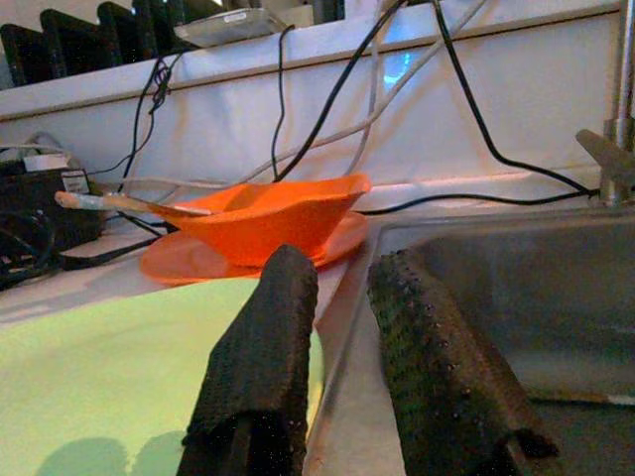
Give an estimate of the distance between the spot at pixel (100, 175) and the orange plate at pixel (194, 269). It comes to 0.383 m.
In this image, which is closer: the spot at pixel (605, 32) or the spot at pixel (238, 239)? The spot at pixel (238, 239) is the nearer one.
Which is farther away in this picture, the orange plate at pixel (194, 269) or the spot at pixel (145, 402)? The orange plate at pixel (194, 269) is deeper.
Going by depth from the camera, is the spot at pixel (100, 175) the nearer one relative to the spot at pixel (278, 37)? no
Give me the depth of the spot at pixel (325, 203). It's roughly 0.300 m from the lens.
